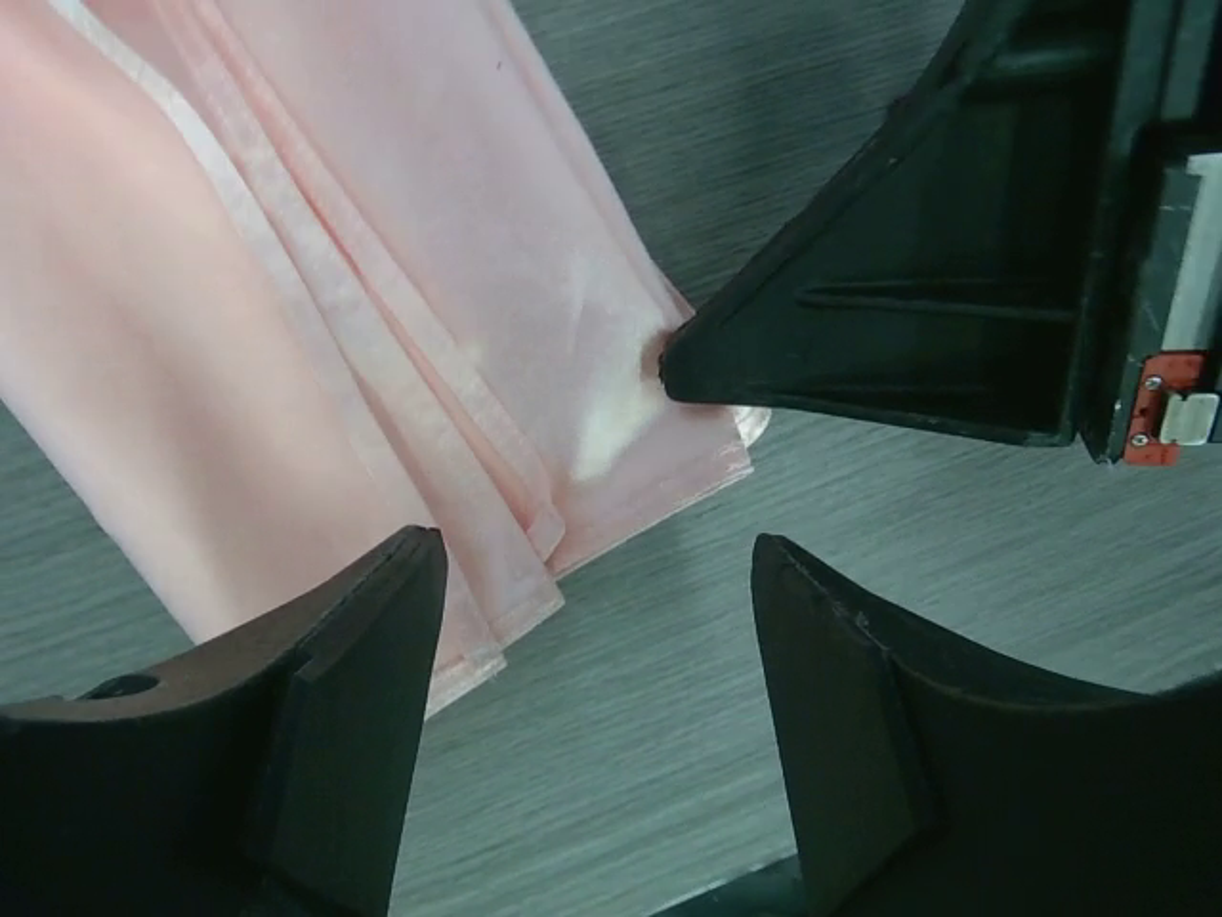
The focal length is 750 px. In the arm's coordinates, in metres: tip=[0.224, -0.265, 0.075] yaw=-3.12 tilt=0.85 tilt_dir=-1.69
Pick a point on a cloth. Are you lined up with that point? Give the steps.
Cloth: pixel (333, 291)
Spot straight below the gripper: (566, 523)
Gap right in the picture ≈ -0.059 m
Gap up in the picture ≈ 0.059 m
Picture right, in the arm's axes = (cos(yaw), sin(yaw)) = (cos(-3.12), sin(-3.12)) = (-1.000, -0.022)
Picture up, in the arm's axes = (-sin(yaw), cos(yaw)) = (0.022, -1.000)
Move = gap right × picture right + gap up × picture up = -0.059 × (-1.000, -0.022) + 0.059 × (0.022, -1.000) = (0.060, -0.058) m
New position = tip + move = (0.224, -0.265) + (0.060, -0.058) = (0.284, -0.323) m
Distance to move = √(0.060² + (-0.058)²) = 0.083 m
Lined up (within 0.02 m)? 0.083 ≥ 0.02, so no
